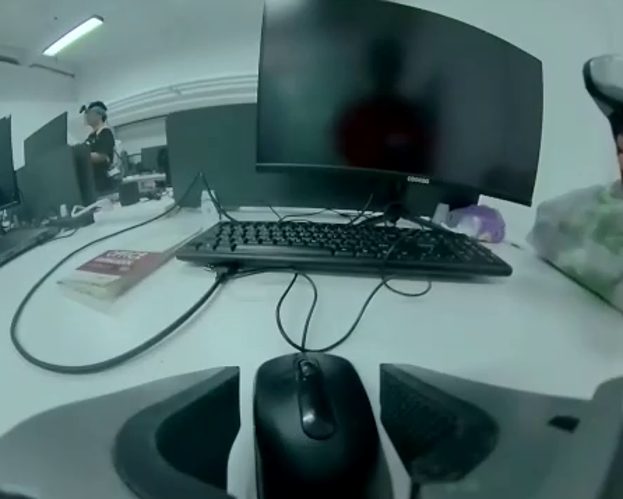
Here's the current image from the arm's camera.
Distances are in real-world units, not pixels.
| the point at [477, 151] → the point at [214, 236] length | 50 centimetres. |
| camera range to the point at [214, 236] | 28 centimetres. |
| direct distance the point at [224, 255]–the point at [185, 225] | 24 centimetres. |
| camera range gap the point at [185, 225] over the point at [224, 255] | 17 centimetres. |
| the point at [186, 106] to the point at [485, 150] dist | 431 centimetres. |
